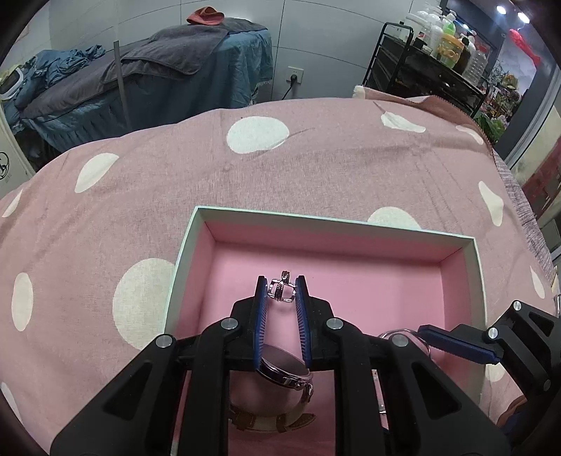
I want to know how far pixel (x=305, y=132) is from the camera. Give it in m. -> 0.222
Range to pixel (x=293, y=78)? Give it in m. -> 0.990
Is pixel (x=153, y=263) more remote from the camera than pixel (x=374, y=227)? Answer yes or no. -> Yes
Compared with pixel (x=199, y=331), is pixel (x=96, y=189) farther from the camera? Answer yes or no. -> Yes
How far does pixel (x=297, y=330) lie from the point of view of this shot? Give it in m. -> 0.132
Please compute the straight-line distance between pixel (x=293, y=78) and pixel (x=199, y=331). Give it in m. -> 1.245
